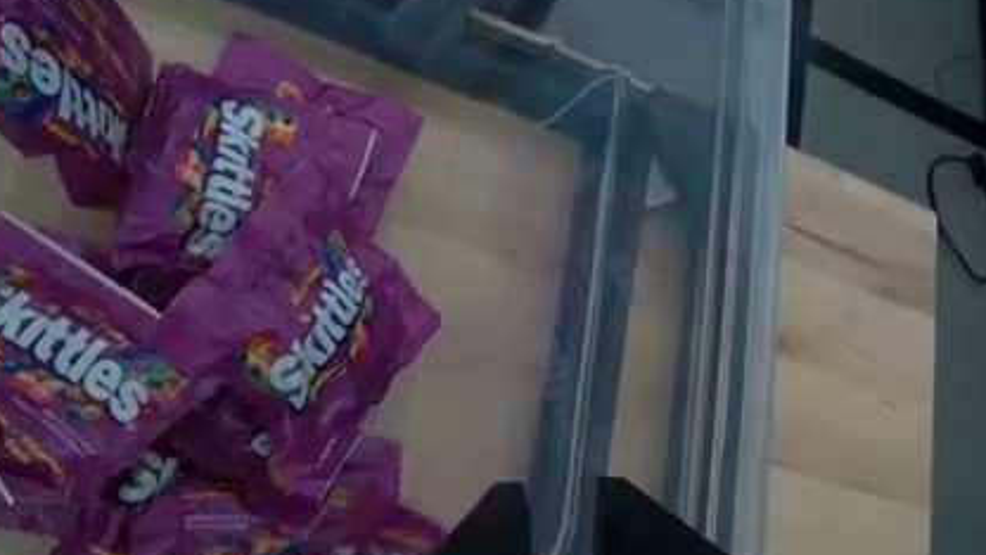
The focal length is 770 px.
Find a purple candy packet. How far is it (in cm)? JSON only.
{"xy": [321, 326], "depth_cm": 22.5}
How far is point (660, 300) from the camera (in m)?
0.310
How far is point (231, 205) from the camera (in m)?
0.233
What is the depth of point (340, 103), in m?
0.274
